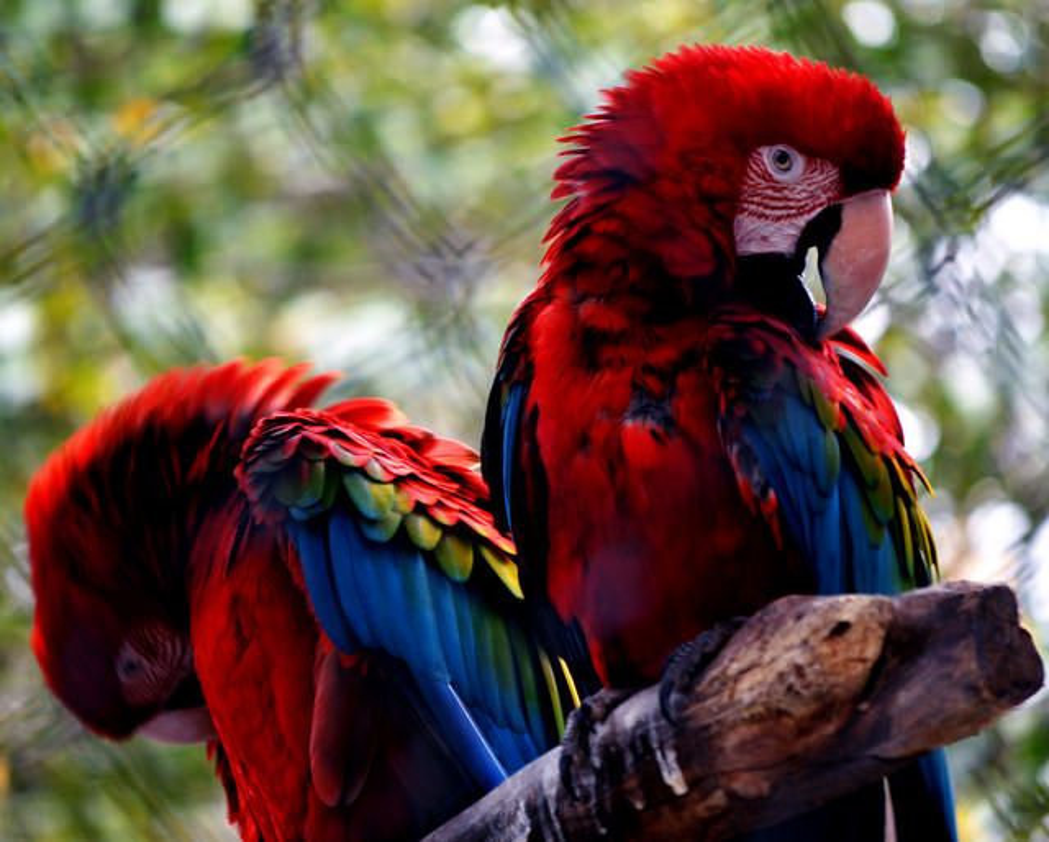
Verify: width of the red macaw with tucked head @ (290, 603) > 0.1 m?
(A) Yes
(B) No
(A)
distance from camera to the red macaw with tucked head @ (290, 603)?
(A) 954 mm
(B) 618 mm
(A)
